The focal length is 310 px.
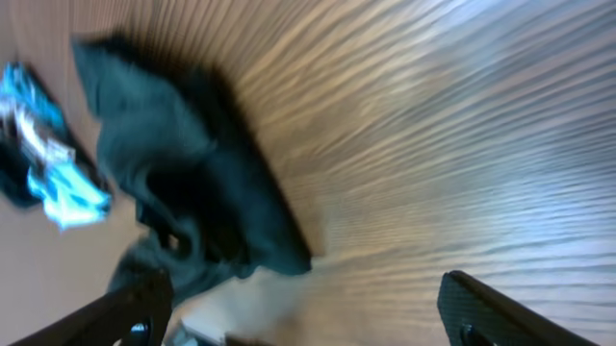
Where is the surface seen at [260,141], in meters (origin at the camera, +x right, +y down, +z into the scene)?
(-0.037, -0.025, 0.260)

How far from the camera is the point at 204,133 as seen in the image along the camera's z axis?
238 mm

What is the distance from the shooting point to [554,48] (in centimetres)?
11.8

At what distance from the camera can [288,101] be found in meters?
0.219

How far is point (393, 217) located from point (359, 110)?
76 mm

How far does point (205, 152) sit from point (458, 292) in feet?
0.704

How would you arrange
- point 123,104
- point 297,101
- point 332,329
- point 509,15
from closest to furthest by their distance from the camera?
point 509,15
point 297,101
point 123,104
point 332,329

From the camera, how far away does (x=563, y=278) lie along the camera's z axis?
6.18 inches

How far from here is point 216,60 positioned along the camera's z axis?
246mm

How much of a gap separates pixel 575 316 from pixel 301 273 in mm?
195

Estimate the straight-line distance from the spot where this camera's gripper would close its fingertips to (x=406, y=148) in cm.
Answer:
11.3

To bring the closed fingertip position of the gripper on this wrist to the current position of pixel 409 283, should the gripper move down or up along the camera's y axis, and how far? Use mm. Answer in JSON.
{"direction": "down", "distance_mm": 47}

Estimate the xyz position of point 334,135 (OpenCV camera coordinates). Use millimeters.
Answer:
(19, -24, 207)

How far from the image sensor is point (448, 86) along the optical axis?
149 mm

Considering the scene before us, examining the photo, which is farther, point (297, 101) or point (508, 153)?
point (297, 101)

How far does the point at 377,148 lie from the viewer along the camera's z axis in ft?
0.626

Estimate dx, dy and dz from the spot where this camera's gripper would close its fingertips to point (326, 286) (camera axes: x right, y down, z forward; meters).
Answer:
(0.021, 0.077, 0.207)

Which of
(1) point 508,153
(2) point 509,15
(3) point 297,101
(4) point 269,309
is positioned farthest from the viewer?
(4) point 269,309

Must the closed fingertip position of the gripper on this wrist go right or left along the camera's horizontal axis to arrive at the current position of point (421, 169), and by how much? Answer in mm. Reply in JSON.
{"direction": "right", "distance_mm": 67}

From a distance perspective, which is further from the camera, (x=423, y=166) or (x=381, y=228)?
(x=381, y=228)

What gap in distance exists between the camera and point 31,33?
504mm

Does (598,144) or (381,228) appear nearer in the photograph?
(598,144)

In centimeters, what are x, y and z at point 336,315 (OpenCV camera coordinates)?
(3.2, 14.6, 31.6)

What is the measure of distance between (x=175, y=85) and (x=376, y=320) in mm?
258

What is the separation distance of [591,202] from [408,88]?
9.4 centimetres

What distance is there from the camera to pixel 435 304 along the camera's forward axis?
22.2cm

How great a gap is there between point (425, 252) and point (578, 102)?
0.392 feet
